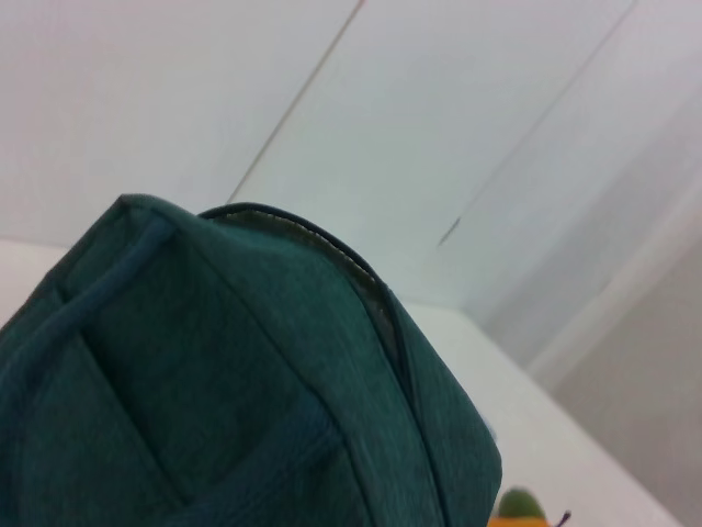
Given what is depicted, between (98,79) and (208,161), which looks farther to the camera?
(208,161)

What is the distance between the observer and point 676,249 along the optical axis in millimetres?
1537

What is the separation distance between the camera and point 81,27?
42.8 centimetres

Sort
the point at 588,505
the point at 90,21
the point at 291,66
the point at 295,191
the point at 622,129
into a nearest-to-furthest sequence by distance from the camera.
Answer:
the point at 90,21 → the point at 291,66 → the point at 295,191 → the point at 588,505 → the point at 622,129

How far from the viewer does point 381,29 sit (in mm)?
575

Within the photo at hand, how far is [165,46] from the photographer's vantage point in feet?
1.541

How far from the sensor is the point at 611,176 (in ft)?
3.474

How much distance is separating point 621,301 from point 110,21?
1.406m

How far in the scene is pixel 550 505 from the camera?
2.445 ft

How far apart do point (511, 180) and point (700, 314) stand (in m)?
0.927

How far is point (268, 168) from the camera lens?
60.5 centimetres

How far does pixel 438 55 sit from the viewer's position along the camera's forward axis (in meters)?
0.636

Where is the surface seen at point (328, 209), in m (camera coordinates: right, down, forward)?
(-0.016, -0.060, 0.696)

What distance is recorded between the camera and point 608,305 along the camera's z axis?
153.0 centimetres

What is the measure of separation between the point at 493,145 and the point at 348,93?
26.2 centimetres

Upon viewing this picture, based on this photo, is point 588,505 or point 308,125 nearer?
point 308,125

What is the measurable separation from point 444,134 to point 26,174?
16.70 inches

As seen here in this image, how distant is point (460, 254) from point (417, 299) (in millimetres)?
88

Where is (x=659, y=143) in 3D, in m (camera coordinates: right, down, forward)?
(0.504, -0.197, 1.079)

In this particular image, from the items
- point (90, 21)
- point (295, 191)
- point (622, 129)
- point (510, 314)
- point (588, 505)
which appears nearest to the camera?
point (90, 21)

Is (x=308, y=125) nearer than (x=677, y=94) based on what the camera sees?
Yes

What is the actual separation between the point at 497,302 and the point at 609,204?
0.812 ft

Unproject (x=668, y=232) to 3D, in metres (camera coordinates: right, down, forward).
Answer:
(0.683, -0.072, 1.422)
